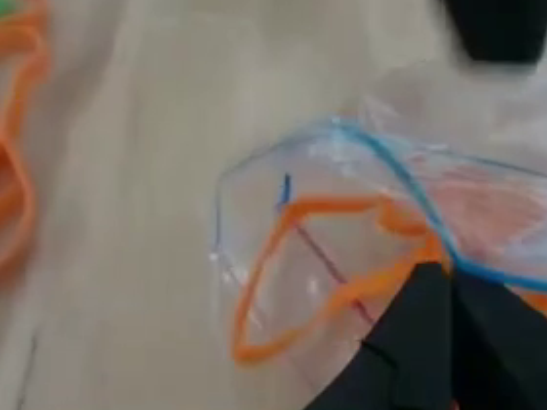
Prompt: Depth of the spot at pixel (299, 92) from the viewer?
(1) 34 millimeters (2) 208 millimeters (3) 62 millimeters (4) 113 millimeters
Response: (2)

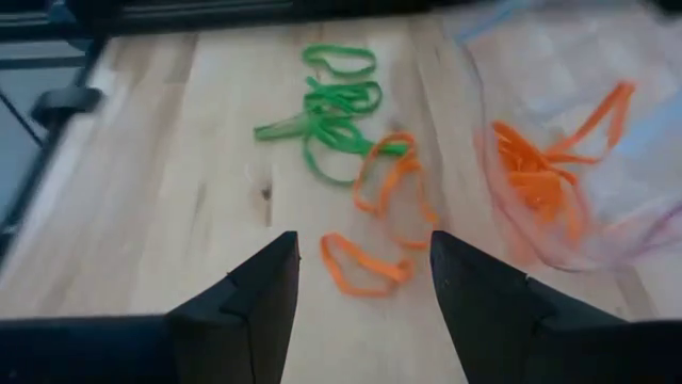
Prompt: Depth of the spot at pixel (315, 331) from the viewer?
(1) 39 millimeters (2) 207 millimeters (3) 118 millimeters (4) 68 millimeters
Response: (2)

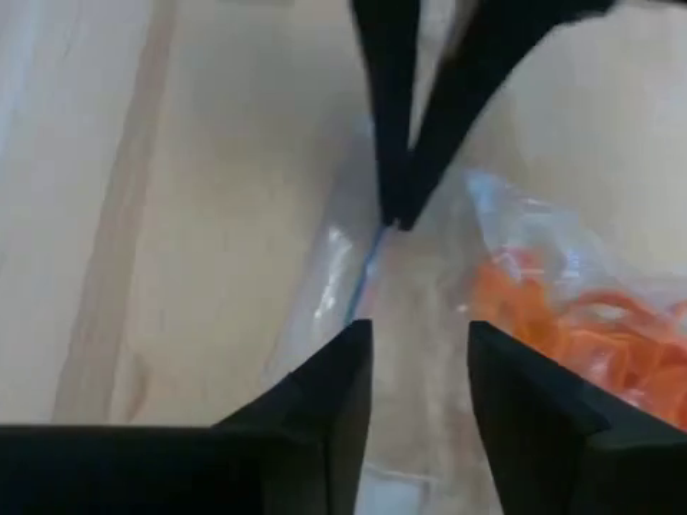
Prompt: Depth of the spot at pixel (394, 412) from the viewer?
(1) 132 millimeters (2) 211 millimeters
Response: (1)

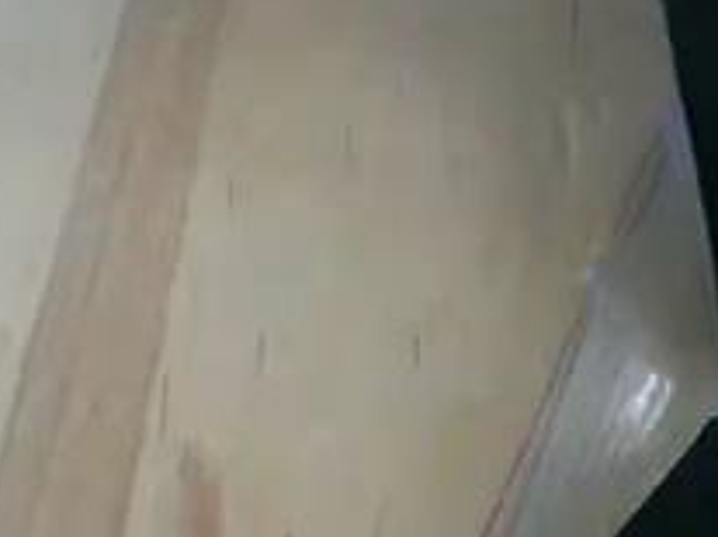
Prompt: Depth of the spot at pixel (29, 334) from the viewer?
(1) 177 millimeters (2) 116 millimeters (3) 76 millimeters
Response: (2)

